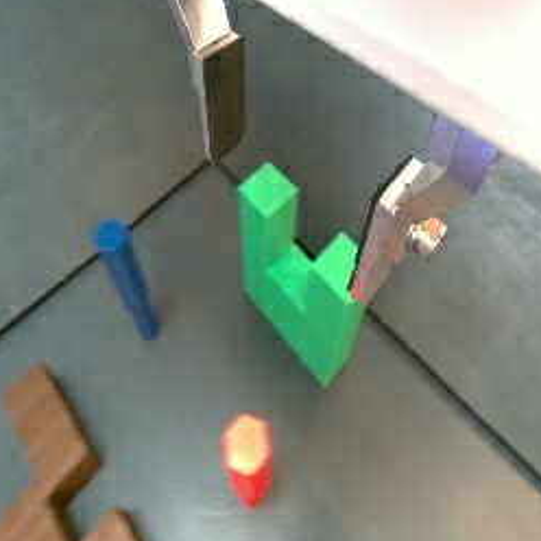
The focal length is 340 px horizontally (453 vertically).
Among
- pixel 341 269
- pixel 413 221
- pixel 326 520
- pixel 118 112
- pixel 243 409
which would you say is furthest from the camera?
pixel 118 112

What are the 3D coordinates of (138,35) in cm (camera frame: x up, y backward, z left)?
(17.8, -34.2, 13.4)

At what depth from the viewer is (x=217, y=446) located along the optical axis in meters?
0.262

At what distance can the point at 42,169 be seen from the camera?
0.997 feet

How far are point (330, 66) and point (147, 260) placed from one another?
0.226 metres

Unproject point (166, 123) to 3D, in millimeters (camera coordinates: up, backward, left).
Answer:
(119, -365, 111)

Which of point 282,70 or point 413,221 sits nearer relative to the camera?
point 413,221

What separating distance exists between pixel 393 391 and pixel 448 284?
3.11 inches

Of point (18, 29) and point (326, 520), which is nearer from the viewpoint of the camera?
point (326, 520)

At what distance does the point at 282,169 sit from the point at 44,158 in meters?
0.222

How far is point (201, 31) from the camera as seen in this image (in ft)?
0.479

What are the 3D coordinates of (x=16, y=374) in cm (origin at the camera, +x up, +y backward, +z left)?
(-6.6, -28.3, 21.5)

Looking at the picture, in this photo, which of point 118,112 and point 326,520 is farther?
point 118,112

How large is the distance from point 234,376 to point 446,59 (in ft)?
0.826

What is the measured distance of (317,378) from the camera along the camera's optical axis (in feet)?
0.944

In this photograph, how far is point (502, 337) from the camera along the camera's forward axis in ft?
0.851

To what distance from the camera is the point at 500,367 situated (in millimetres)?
260

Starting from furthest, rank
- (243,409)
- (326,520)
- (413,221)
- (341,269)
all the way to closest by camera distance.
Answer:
(243,409) → (326,520) → (341,269) → (413,221)

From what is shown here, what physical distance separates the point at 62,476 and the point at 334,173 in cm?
28.1

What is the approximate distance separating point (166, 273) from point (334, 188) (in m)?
0.172

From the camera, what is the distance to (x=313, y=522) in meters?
0.241

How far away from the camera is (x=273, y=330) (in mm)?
307

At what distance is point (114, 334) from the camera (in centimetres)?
30.1
